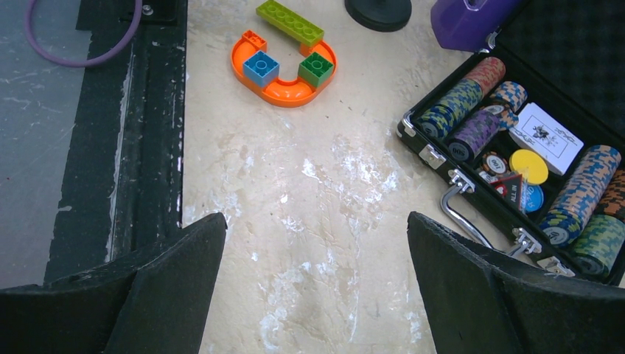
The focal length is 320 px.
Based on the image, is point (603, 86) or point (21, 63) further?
point (603, 86)

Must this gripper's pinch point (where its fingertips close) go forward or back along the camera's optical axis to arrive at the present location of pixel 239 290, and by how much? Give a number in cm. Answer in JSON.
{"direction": "forward", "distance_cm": 16.3}

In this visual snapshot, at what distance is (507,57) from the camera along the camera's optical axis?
458 mm

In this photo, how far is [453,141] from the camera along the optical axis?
15.17 inches

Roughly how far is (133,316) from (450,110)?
0.396 m

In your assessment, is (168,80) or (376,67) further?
(376,67)

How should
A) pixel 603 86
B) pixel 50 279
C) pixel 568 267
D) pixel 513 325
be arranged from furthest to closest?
1. pixel 603 86
2. pixel 568 267
3. pixel 50 279
4. pixel 513 325

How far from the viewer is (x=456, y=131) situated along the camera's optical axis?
0.396 m

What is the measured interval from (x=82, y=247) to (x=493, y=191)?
16.78 inches

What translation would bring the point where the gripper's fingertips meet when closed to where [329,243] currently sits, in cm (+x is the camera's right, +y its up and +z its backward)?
(1.4, -4.1, -19.7)

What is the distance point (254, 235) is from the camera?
335 millimetres

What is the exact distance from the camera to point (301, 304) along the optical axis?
316 millimetres

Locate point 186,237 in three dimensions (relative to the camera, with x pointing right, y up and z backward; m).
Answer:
(-0.044, -0.019, -0.107)

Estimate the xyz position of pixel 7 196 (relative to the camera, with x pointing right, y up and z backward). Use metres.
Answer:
(-0.297, -0.014, -0.302)

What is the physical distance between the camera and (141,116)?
0.363 m

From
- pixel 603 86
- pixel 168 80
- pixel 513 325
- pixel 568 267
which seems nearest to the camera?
pixel 513 325

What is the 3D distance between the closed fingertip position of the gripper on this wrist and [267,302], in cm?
19.3

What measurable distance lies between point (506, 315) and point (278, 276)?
0.895ft

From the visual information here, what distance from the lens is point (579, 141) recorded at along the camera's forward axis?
1.414ft

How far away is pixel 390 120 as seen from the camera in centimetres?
42.7

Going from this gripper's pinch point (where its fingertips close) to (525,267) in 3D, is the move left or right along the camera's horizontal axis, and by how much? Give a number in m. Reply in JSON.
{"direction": "right", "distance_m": 0.058}

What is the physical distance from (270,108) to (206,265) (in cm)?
30.7

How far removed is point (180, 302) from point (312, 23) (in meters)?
0.418

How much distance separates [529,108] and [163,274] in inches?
19.84

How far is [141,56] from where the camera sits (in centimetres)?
39.4

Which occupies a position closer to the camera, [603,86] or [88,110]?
[88,110]

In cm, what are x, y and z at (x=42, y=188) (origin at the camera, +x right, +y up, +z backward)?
(-27.1, -0.7, -31.0)
